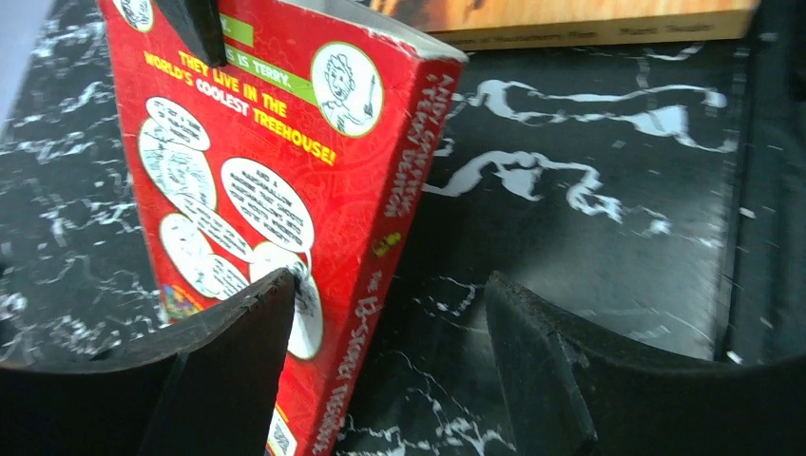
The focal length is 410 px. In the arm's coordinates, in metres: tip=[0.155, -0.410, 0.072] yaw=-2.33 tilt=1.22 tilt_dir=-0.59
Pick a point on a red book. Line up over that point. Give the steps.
Red book: at (280, 142)
Where the gripper would land: (389, 280)
Offset right in the picture ≈ -0.013 m
Offset up in the picture ≈ 0.036 m
Picture right, in the arm's axes = (cos(yaw), sin(yaw)) = (cos(-2.33), sin(-2.33)) = (-0.688, -0.725)
Picture up, in the arm's axes = (-sin(yaw), cos(yaw)) = (0.725, -0.688)
Move = offset right × picture right + offset up × picture up = -0.013 × (-0.688, -0.725) + 0.036 × (0.725, -0.688) = (0.035, -0.015) m
New position = tip + move = (0.155, -0.410) + (0.035, -0.015) = (0.190, -0.425) m
Length of the move = √(0.035² + (-0.015)²) = 0.038 m
Lined up before the move (within 0.02 m)? 0.038 ≥ 0.02, so no
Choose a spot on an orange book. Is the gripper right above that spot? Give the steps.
Orange book: at (477, 24)
Where the gripper would land: (389, 280)
Offset right in the picture ≈ 0.033 m
Offset up in the picture ≈ 0.131 m
Picture right, in the arm's axes = (cos(yaw), sin(yaw)) = (cos(-2.33), sin(-2.33)) = (-0.688, -0.725)
Picture up, in the arm's axes = (-sin(yaw), cos(yaw)) = (0.725, -0.688)
Move = offset right × picture right + offset up × picture up = 0.033 × (-0.688, -0.725) + 0.131 × (0.725, -0.688) = (0.072, -0.114) m
New position = tip + move = (0.155, -0.410) + (0.072, -0.114) = (0.227, -0.524) m
Length of the move = √(0.072² + (-0.114)²) = 0.135 m
Lined up (within 0.02 m)? 0.135 ≥ 0.02, so no
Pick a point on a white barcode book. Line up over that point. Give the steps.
White barcode book: at (280, 437)
Where the gripper would land: (389, 280)
Offset right in the picture ≈ -0.068 m
Offset up in the picture ≈ -0.060 m
Picture right, in the arm's axes = (cos(yaw), sin(yaw)) = (cos(-2.33), sin(-2.33)) = (-0.688, -0.725)
Picture up, in the arm's axes = (-sin(yaw), cos(yaw)) = (0.725, -0.688)
Move = offset right × picture right + offset up × picture up = -0.068 × (-0.688, -0.725) + (-0.060) × (0.725, -0.688) = (0.003, 0.091) m
New position = tip + move = (0.155, -0.410) + (0.003, 0.091) = (0.158, -0.319) m
Length of the move = √(0.003² + 0.091²) = 0.091 m
Lined up before the move (within 0.02 m)? 0.091 ≥ 0.02, so no
